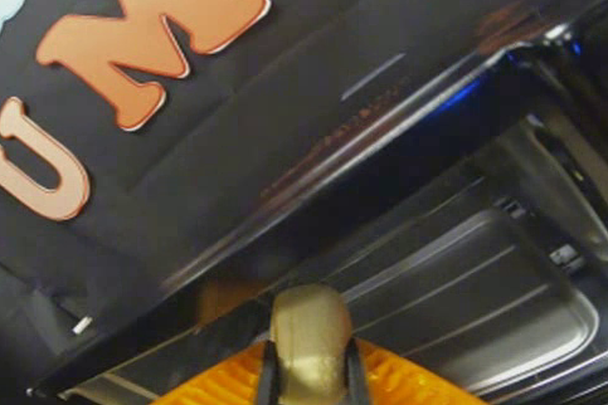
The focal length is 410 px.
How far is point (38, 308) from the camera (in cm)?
113.2
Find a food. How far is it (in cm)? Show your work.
Position in the image: (311, 345)
Opposite edges: (272, 348), (348, 348)
Size in pixels = 348 - 272 = 76 px
Physical size ≈ 2.6 cm
Depth = focal length × physical size / size in pixels = 410 × 2.6 / 76 = 14.0 cm
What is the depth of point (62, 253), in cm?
103.0
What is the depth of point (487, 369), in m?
0.132
